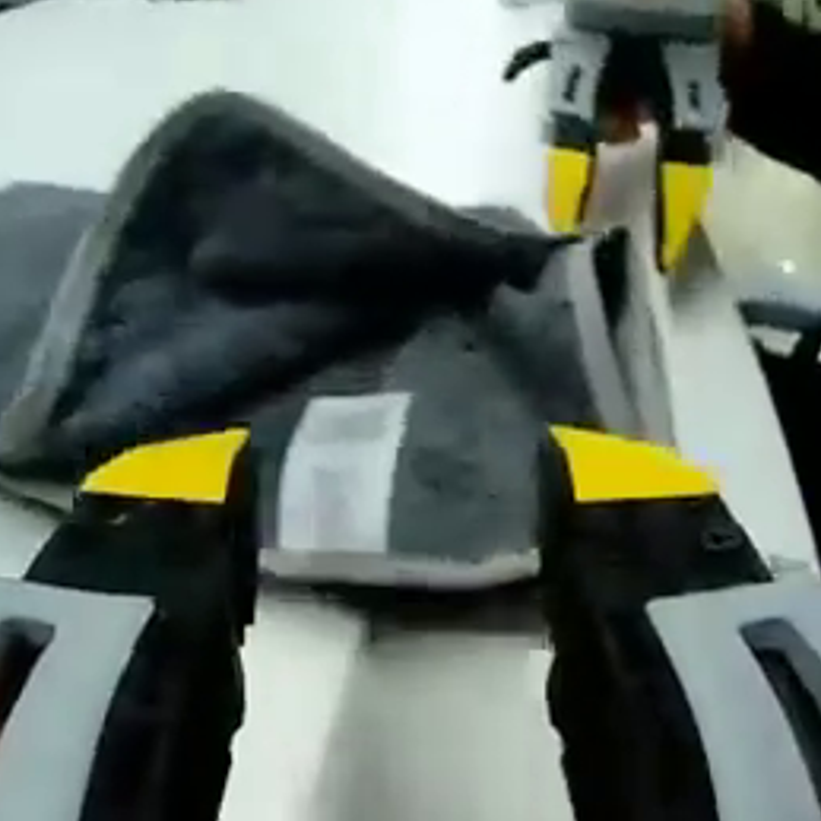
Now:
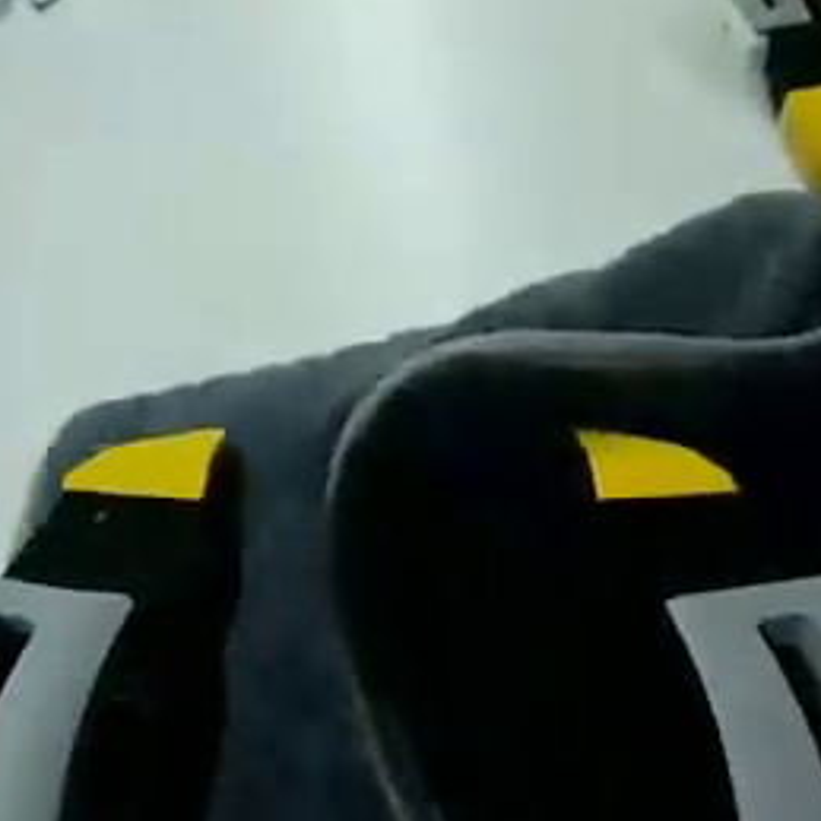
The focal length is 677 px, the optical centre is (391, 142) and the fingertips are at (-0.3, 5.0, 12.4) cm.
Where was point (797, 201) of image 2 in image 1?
[525, 221]
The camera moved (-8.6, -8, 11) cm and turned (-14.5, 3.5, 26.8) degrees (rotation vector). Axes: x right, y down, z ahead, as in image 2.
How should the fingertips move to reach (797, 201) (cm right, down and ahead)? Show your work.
Match in image 1: (525, 221)
Lens distortion: too large to triangulate
Depth by eye ~ 17.8 cm
Right of the camera ~ 12.3 cm
Down from the camera ~ 1.8 cm
Offset = (right, down, depth) - fingertips = (12.3, 1.8, 17.8) - (-0.3, 5.0, 12.4) = (12.6, -3.2, 5.4) cm
If I closed now, would that point be between the fingertips? no
